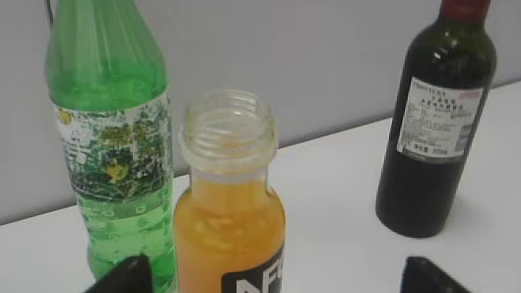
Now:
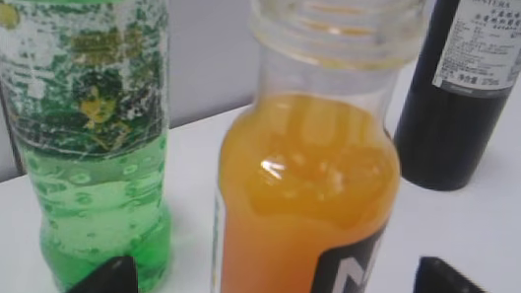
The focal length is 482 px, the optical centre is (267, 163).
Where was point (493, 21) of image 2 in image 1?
[434, 105]
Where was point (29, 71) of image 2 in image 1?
[76, 148]
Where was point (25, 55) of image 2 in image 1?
[74, 139]
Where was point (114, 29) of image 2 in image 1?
[126, 125]
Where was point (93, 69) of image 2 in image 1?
[113, 148]
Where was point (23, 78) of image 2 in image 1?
[73, 151]
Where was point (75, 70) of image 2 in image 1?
[102, 148]
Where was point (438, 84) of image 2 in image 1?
[400, 150]
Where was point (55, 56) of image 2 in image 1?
[91, 140]
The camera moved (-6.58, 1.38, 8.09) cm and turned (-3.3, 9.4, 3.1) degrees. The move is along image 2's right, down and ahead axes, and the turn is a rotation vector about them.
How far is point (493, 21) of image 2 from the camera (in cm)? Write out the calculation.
Same point in image 1: (434, 105)
Lens distortion: small
Without the rotation = (434, 105) rotated by (3.3, -9.4, -3.1) degrees = (347, 73)
Parallax in x = 347 - 493 = -146 px
Pixels from centre = 347 - 267 = 80 px
Depth = (focal length * move right - pixels from centre * move ahead) / parallax = (482 * (-6.58) - 80 * 8.09) / (-146) = (-3171.56 - 647.2) / (-146) = -3818.76 / (-146) = 26.2 cm
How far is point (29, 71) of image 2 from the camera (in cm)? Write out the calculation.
Same point in image 1: (76, 148)
Lens distortion: small
Without the rotation = (76, 148) rotated by (3.3, -9.4, -3.1) degrees = (-25, 131)
Parallax in y = 131 - 71 = 60 px
Pixels from centre = 131 - 163 = -32 px
Depth = (focal length * move down - pixels from centre * move ahead) / parallax = (482 * 1.38 - (-32) * 8.09) / 60 = (665.16 - (-258.88)) / 60 = 924.04 / 60 = 15.4 cm
